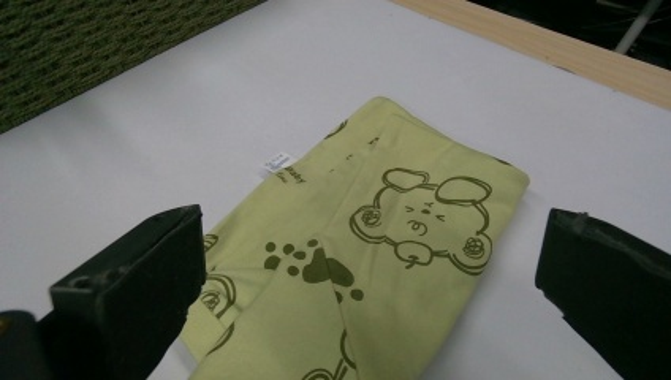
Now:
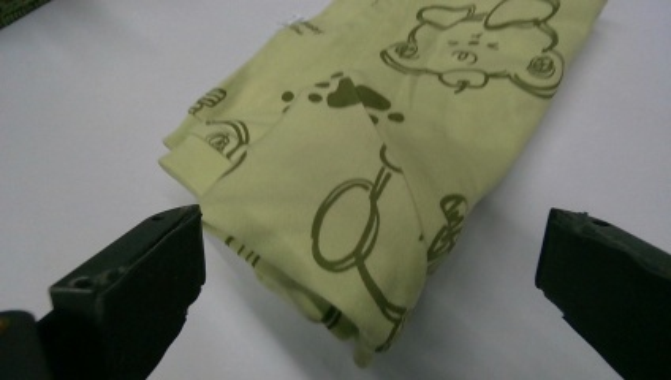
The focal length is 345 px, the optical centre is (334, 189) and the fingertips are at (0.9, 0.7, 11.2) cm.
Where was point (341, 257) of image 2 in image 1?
out of view
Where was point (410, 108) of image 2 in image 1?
[369, 284]
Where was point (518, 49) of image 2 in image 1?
[459, 224]
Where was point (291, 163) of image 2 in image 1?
[270, 344]
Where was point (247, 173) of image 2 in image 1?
[234, 350]
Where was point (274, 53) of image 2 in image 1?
[261, 198]
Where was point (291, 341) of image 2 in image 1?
out of view
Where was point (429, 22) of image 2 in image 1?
[392, 186]
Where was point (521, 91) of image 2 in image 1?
[457, 269]
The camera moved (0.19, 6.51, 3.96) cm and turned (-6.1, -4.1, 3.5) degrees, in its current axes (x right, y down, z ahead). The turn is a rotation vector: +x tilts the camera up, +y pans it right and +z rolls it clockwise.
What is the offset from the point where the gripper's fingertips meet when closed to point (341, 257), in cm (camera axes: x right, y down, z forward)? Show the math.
In image 1: out of view, so can't triangulate
Estimated depth ~ 10.3 cm
Right of the camera = (x - centre x) * depth / focal length = (341 - 334) * 10.3 / 345 = 0.2 cm
Down from the camera = (y - centre y) * depth / focal length = (257 - 189) * 10.3 / 345 = 2.0 cm
Offset = (right, down, depth) - fingertips = (0.2, 2.0, 10.3) - (0.9, 0.7, 11.2) = (-0.7, 1.3, -0.9) cm
Between the fingers? maybe
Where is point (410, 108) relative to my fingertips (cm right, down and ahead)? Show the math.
In image 1: (369, 284)
Lens distortion: small
Corrected for the turn = (369, 284) rotated by (6.1, 4.1, -3.5) degrees = (398, 243)
Disparity in y = 243 - 108 = 135 px
Pixels from centre = 243 - 189 = 54 px
Depth = (focal length * move down - pixels from centre * move ahead) / disparity = (345 * 6.51 - 54 * 3.96) / 135 = (2245.95 - 213.84) / 135 = 2032.11 / 135 = 15.1 cm
Right of the camera = (x - centre x) * depth / focal length = (410 - 334) * 15.1 / 345 = 3.3 cm
Down from the camera = (y - centre y) * depth / focal length = (108 - 189) * 15.1 / 345 = -3.5 cm
Offset = (right, down, depth) - fingertips = (3.3, -3.5, 15.1) - (0.9, 0.7, 11.2) = (2.4, -4.2, 3.9) cm
Between the fingers? no
